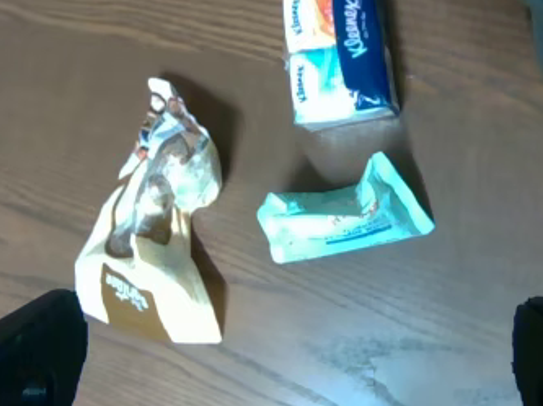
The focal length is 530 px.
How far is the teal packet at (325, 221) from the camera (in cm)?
40.1
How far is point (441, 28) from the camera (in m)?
0.425
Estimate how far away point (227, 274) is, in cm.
45.1
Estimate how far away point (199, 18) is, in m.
0.495
